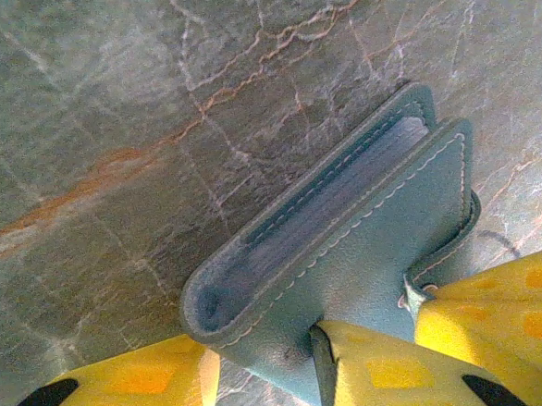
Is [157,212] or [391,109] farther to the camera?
[391,109]

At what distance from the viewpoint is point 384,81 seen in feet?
0.273

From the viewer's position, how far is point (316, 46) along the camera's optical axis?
0.225ft

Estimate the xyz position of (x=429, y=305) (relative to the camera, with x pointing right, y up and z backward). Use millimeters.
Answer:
(40, -26, -93)

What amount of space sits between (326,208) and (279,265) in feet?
0.057

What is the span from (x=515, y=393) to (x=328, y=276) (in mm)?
41

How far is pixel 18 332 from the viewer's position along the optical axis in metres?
0.063

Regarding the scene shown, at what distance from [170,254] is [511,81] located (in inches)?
4.58

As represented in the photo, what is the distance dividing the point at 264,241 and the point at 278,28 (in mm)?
43

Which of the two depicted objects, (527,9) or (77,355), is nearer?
(77,355)

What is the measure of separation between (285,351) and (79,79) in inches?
2.66

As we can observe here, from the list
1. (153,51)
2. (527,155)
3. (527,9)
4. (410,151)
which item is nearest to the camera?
(153,51)

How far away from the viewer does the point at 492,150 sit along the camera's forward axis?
0.436ft

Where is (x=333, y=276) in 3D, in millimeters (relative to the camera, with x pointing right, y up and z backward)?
(14, -16, -80)

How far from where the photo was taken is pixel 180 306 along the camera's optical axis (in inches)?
2.99

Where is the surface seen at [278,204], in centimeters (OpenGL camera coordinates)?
(0.2, 0.0, -8.1)

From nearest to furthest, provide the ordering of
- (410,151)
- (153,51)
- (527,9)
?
(153,51) < (410,151) < (527,9)

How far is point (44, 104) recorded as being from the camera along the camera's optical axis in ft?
0.158

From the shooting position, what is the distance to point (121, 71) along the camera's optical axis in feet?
0.170

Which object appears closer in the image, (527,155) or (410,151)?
(410,151)

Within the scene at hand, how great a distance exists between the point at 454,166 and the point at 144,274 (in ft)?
0.235

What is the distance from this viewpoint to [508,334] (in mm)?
76

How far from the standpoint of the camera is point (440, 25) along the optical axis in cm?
8.5
